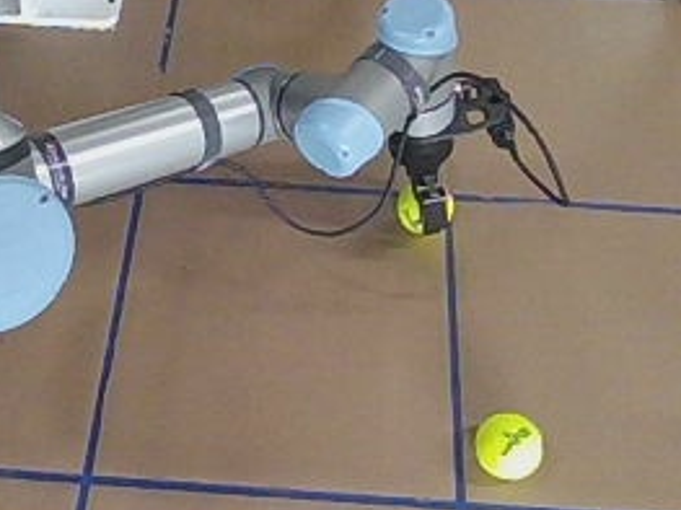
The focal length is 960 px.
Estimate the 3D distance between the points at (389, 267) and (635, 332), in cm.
29.6
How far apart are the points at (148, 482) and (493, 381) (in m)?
0.400
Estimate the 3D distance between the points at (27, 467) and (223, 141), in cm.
41.3
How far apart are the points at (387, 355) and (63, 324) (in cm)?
38.1
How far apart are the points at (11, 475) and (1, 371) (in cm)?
12.4
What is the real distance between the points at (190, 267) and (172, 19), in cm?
43.6
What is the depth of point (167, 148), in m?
0.912
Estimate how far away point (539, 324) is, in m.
1.129
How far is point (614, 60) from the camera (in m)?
1.376
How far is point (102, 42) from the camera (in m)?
1.392
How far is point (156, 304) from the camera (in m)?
1.147
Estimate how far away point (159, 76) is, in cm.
135.2
